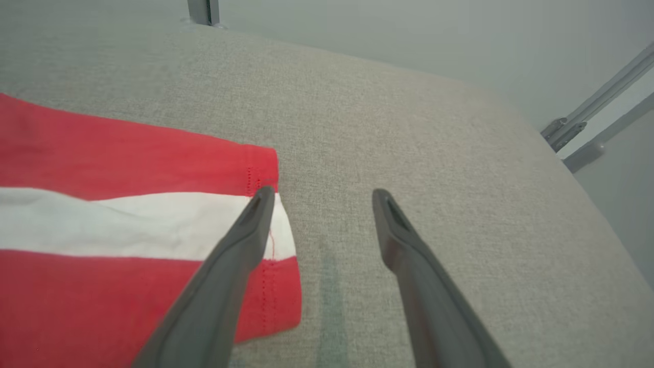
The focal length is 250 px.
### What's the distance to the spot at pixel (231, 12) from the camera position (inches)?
20.8 inches

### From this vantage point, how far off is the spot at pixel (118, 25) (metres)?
0.249 metres

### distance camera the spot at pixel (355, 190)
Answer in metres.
0.179 metres

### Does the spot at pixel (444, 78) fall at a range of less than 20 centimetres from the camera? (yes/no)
No

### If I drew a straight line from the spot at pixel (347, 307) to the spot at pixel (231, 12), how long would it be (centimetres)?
62.1 centimetres

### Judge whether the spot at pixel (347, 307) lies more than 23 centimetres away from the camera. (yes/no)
No

